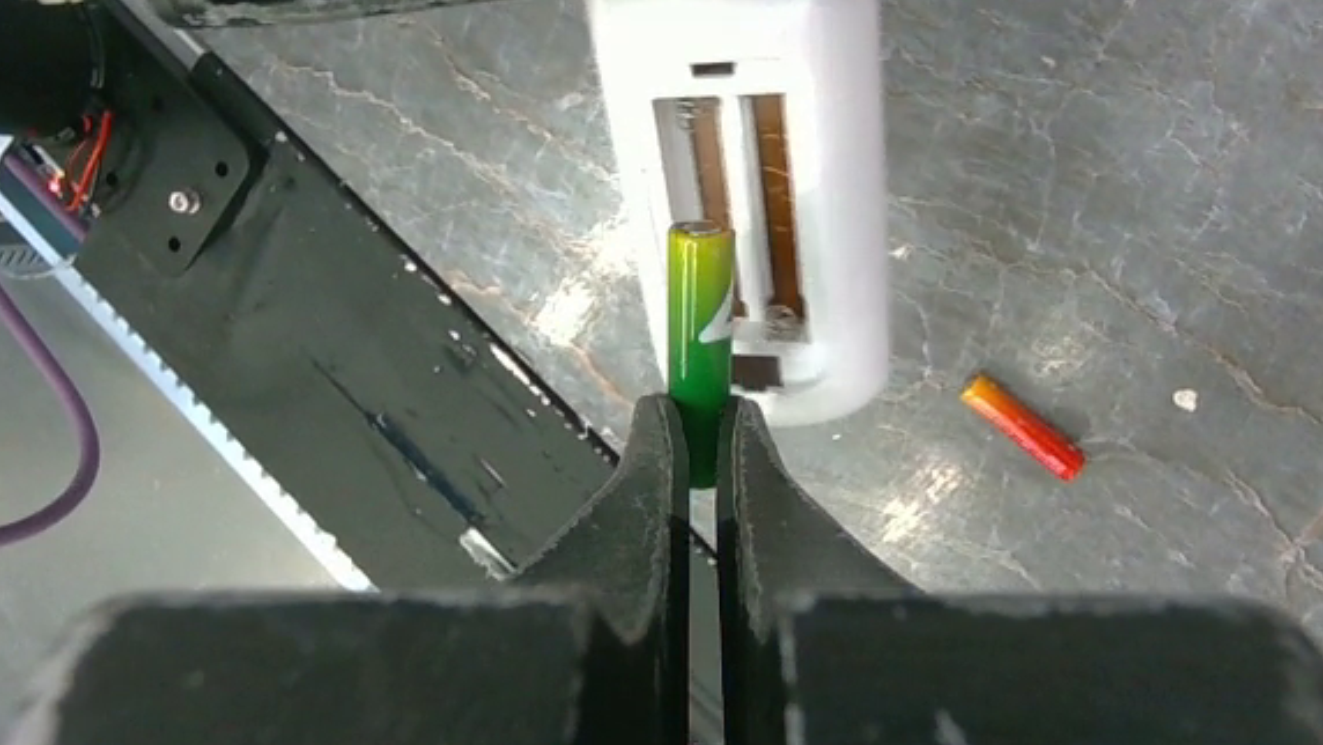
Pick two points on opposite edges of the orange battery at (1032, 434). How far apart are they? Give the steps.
Real size ≈ 4.2 cm
Edges: (971, 385), (1078, 470)
Size in pixels = √((1078 - 971)² + (470 - 385)²) = 137 px
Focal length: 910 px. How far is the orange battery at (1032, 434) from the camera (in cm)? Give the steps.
Depth = focal length × real size / size in pixels = 910 × 4.2 / 137 = 27.9 cm
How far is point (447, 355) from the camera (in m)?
0.346
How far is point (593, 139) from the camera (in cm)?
32.0
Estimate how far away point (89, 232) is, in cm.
38.5
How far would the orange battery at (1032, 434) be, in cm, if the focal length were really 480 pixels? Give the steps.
Depth = focal length × real size / size in pixels = 480 × 4.2 / 137 = 14.7 cm
